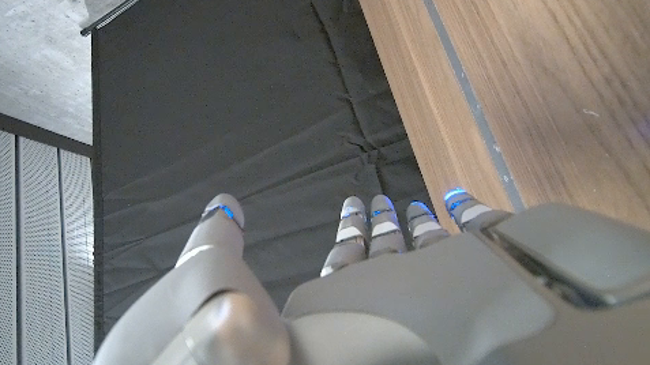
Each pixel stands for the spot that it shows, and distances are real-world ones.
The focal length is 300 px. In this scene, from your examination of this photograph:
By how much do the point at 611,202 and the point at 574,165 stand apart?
0.02 metres

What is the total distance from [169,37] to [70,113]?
0.93 m

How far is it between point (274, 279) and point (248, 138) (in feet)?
1.02

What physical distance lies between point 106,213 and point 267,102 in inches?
21.36

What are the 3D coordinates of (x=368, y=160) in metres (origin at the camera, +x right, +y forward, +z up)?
(0.087, 0.631, 0.043)

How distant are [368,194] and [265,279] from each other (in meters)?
0.28

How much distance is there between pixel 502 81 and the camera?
0.21m

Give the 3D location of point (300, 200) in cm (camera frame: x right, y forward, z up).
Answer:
(-5.7, 66.3, -3.7)

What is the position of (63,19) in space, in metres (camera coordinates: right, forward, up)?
(-0.901, 0.962, 0.514)

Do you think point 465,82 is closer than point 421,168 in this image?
Yes

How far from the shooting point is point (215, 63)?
2.610ft

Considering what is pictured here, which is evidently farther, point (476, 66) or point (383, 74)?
point (383, 74)

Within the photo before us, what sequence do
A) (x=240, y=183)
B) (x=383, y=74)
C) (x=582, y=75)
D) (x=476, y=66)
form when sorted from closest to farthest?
(x=582, y=75), (x=476, y=66), (x=383, y=74), (x=240, y=183)

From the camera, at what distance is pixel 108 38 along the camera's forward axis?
957 millimetres

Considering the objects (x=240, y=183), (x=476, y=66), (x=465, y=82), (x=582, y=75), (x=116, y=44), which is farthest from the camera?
(x=116, y=44)

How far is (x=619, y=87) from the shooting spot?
5.25 inches

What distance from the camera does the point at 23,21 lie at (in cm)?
92.6

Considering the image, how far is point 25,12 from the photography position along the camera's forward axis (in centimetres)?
90.5

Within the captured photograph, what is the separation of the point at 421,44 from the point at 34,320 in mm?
1741

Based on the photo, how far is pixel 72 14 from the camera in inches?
37.64

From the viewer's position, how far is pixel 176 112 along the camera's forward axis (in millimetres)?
806

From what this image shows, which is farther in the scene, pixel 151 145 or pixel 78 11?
pixel 78 11

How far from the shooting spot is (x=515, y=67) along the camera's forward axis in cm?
19.4
